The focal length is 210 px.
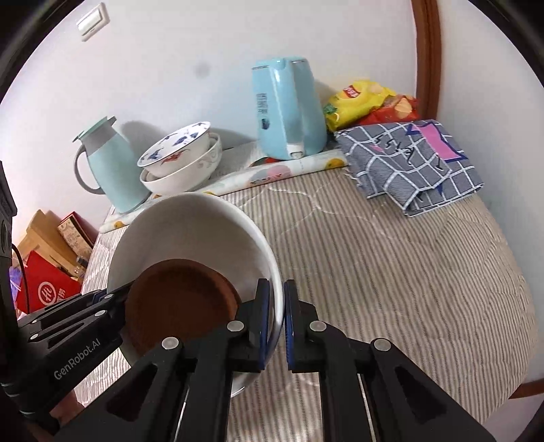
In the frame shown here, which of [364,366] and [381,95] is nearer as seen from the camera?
[364,366]

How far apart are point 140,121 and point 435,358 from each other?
0.726 metres

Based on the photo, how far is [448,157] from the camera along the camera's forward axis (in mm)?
281

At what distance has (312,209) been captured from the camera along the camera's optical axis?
32.8cm

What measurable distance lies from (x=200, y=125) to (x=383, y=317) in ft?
1.658

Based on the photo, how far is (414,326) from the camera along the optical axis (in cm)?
18.9

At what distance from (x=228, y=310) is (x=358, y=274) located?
0.192 meters

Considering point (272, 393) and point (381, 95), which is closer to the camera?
point (272, 393)

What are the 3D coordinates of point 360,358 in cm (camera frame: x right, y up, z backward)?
(3.1, -4.7, -6.3)

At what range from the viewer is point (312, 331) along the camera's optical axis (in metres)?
0.075

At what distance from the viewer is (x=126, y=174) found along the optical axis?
0.382 metres

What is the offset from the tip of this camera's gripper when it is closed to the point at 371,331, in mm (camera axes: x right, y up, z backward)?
(107, -77, -72)

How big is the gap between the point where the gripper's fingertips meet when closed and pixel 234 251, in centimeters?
3.7

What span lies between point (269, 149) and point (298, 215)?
0.169 meters

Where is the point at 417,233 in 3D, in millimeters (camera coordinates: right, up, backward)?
(209, -2, -260)

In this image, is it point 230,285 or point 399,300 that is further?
point 399,300

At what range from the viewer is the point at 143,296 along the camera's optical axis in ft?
0.343

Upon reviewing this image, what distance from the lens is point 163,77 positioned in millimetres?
331

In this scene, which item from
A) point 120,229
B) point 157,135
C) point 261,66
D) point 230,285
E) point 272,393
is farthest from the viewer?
point 157,135

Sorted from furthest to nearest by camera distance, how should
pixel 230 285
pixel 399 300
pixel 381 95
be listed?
1. pixel 381 95
2. pixel 399 300
3. pixel 230 285

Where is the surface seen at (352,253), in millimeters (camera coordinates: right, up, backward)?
(102, -29, -266)

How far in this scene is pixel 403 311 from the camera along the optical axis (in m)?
0.203

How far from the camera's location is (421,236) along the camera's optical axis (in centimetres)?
25.6

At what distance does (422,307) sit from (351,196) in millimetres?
207

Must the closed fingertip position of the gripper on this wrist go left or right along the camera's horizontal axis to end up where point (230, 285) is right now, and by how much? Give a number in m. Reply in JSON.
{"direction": "left", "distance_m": 0.026}

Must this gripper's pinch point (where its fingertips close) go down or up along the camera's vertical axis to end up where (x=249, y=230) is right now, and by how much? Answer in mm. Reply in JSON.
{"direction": "up", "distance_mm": 37}

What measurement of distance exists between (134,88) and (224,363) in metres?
0.573
